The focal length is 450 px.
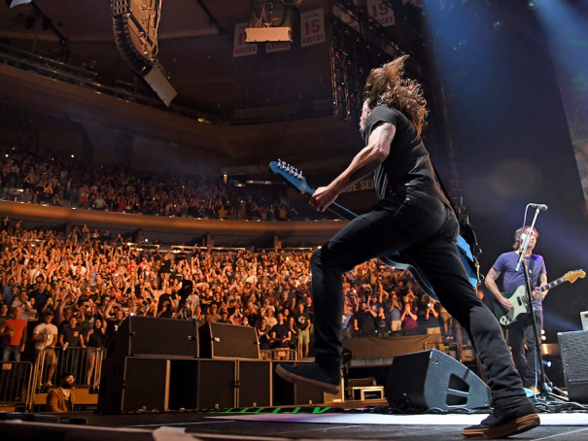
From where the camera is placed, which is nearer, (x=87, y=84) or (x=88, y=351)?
(x=88, y=351)

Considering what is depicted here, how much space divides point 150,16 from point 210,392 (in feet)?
19.8

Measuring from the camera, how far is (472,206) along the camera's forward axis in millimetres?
9117

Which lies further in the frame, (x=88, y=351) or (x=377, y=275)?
(x=377, y=275)

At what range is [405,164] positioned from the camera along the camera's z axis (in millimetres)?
1903

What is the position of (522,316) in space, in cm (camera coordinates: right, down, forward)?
(237, 99, 472)

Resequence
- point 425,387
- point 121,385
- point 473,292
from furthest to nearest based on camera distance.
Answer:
point 121,385 → point 425,387 → point 473,292

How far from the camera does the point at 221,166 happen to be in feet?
65.9

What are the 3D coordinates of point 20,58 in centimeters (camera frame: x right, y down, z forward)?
(-879, -521, 1457)

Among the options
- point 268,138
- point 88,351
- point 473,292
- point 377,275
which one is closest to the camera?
point 473,292

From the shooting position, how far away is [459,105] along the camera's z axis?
957 centimetres

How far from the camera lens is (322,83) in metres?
18.4

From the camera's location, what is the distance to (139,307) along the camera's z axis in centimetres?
887

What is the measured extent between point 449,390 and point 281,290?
7.81 m

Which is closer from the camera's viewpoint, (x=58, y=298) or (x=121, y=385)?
(x=121, y=385)

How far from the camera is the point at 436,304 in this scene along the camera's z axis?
31.0ft

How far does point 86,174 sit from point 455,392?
51.8 ft

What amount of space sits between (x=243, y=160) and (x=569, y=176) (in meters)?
14.1

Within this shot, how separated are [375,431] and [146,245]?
13773 mm

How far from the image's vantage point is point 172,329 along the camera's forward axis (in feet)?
15.7

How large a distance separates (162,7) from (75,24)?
3546mm

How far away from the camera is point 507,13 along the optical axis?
9048 millimetres

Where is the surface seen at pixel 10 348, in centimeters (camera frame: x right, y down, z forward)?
(-437, 197, 696)
